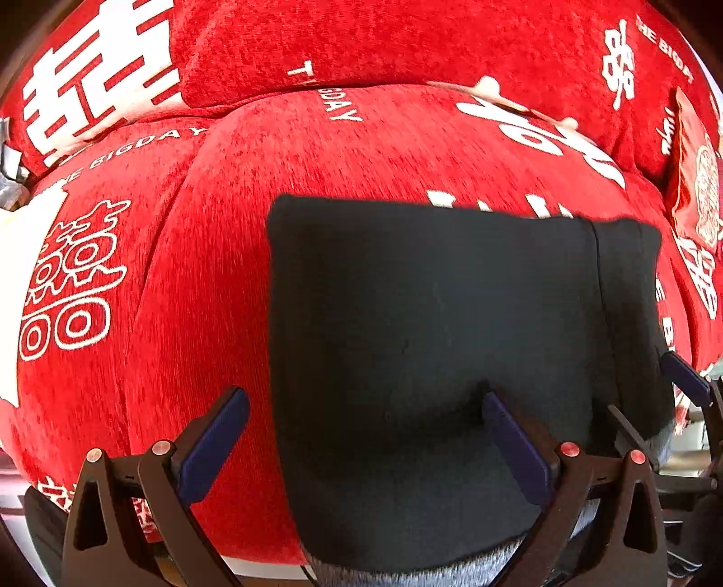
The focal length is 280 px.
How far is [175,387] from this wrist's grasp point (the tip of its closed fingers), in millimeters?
124

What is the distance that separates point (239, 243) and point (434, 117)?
10.61 inches

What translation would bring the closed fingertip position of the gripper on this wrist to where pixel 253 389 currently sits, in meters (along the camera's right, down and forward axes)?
(-0.063, 0.013, 0.018)

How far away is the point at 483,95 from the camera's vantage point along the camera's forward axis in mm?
303

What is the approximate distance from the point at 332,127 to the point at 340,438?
0.917 feet

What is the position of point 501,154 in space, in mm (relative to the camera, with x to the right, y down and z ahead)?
(154, -170, 251)

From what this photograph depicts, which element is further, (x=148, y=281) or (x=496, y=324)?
(x=148, y=281)

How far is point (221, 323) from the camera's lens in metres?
0.16

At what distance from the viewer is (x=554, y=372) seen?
0.11 meters

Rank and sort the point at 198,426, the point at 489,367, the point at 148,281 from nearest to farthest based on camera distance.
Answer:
the point at 198,426 → the point at 489,367 → the point at 148,281

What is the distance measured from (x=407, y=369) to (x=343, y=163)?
0.616ft

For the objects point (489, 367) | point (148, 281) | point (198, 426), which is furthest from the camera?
point (148, 281)

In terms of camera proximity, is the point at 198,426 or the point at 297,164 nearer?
the point at 198,426

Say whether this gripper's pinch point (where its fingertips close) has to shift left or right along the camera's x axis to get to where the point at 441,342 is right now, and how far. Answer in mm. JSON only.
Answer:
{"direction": "right", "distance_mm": 32}

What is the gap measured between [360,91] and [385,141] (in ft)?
0.47

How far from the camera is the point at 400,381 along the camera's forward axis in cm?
10.6

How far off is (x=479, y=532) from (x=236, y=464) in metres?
0.14

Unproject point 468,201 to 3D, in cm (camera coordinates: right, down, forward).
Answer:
(8.6, -8.6, 20.7)

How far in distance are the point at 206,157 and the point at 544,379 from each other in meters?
0.35

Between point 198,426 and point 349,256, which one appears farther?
point 349,256

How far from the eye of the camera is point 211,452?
76 mm

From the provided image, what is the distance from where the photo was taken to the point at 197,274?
175 mm

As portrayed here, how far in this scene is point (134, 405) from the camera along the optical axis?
0.14 m

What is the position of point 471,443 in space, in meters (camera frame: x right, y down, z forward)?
(0.046, 0.058, 0.103)

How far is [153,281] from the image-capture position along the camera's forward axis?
0.588 ft

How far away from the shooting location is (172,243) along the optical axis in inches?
7.50

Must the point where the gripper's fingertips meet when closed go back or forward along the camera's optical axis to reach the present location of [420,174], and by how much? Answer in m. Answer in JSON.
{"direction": "forward", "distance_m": 0.085}
